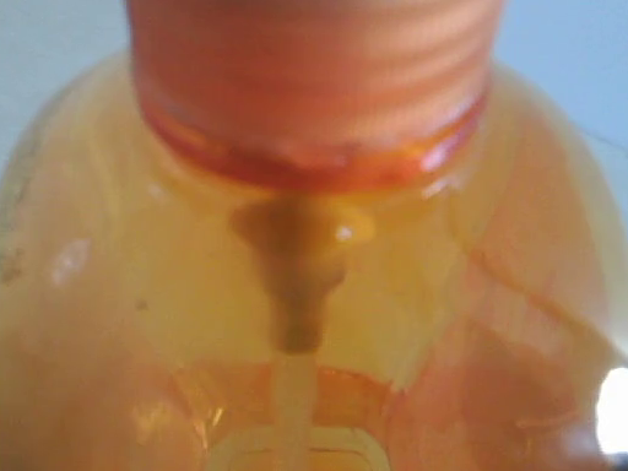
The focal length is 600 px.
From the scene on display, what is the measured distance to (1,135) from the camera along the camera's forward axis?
0.35 meters

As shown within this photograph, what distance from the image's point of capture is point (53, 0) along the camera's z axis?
433 mm

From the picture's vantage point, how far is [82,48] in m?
0.42

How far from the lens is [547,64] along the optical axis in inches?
20.39

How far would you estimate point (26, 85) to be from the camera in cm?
38.0

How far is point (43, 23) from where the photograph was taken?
416mm

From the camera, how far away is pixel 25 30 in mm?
405

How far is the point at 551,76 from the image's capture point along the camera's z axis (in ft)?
1.72

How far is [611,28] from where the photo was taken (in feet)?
1.60
